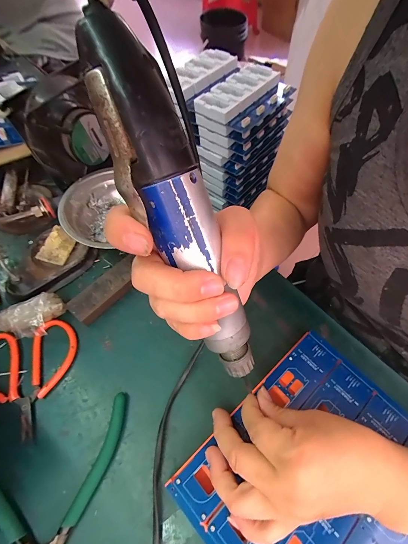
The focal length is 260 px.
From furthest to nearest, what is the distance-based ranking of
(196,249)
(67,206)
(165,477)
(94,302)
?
(67,206), (94,302), (165,477), (196,249)

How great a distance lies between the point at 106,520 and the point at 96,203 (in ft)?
1.123

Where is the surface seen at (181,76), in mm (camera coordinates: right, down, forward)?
(-31, -308, 451)

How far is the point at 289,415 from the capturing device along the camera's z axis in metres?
0.194

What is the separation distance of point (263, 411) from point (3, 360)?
267mm

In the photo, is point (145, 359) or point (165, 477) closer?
point (165, 477)

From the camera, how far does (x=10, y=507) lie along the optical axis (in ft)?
0.716

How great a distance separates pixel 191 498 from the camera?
0.194m

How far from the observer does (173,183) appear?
133 mm

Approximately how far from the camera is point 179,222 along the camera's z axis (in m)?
0.140

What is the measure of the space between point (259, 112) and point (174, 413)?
0.437 metres

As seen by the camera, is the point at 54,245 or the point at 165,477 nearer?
the point at 165,477

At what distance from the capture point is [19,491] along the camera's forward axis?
229 millimetres

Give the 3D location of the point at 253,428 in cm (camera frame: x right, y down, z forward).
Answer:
(3.7, 11.7, 18.0)

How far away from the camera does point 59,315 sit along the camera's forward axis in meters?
0.302

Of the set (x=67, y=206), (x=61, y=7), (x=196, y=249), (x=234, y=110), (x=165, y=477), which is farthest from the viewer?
(x=61, y=7)

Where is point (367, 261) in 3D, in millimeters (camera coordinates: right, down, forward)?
(119, -6, 177)

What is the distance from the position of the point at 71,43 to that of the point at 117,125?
1144 millimetres

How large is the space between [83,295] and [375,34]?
1.076ft

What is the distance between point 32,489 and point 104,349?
0.124 m

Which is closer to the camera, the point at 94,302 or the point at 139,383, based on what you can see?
the point at 139,383

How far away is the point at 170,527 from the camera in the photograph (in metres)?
0.200

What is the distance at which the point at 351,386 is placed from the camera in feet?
0.734
